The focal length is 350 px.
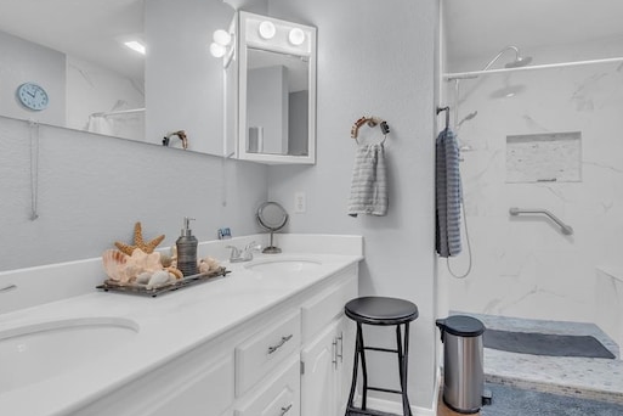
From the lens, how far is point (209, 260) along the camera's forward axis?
4.49 feet

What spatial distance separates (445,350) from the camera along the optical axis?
1.91 meters

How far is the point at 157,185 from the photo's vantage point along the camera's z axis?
1.43m

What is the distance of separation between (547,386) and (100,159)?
2.46m

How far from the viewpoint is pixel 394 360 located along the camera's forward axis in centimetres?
184

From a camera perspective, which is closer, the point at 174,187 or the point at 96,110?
the point at 96,110

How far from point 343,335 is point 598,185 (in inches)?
109

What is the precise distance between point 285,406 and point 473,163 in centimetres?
288

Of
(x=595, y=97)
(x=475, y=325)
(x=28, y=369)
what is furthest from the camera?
(x=595, y=97)

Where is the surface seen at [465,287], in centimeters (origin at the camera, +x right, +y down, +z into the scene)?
(150, 77, 329)

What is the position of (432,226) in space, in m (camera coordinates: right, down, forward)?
(0.62, 0.10, 1.74)

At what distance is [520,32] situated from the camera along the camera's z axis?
2795mm

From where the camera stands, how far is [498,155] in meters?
3.17

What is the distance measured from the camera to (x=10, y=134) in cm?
99

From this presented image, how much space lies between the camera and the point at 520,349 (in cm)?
240

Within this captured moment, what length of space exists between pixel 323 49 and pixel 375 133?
1.92 ft

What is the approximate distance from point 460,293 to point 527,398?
147cm

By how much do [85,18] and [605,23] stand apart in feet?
11.4

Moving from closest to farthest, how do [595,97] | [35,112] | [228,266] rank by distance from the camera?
[35,112], [228,266], [595,97]

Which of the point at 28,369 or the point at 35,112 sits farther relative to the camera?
the point at 35,112

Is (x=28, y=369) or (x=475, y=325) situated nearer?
(x=28, y=369)

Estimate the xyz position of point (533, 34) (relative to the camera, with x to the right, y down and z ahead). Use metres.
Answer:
(1.89, -1.47, 2.82)

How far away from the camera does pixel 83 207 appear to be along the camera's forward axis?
117cm
